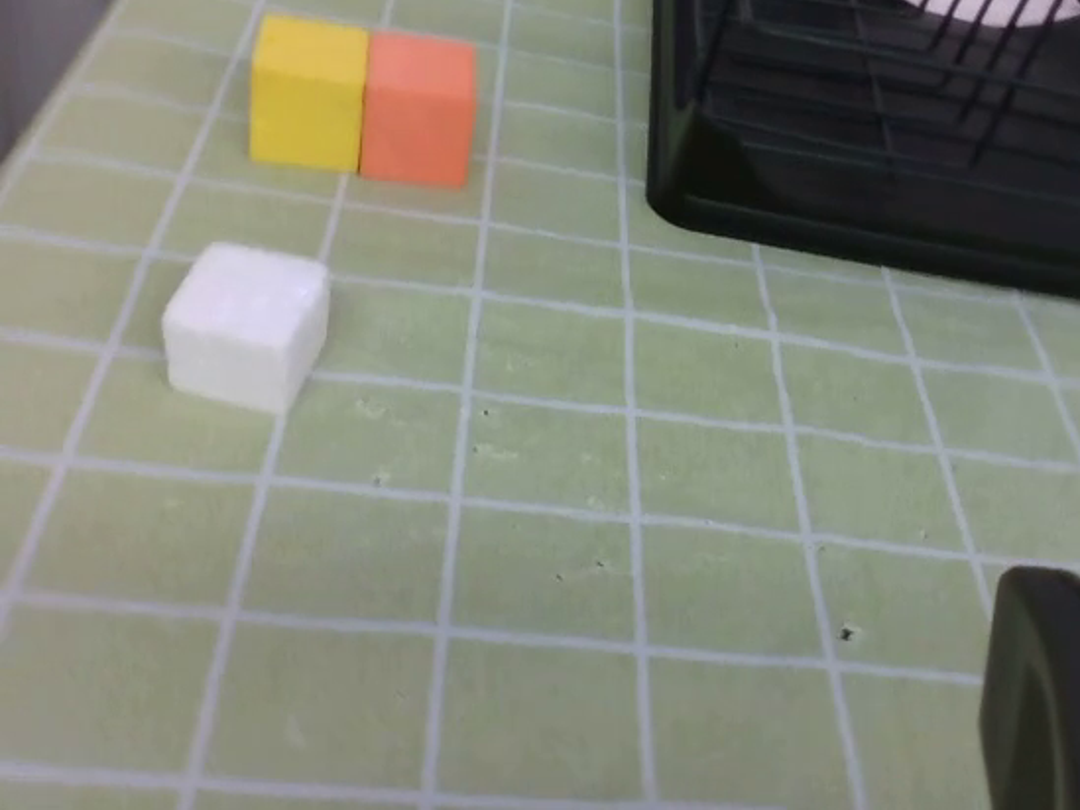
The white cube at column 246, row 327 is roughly 4.4 cm across.
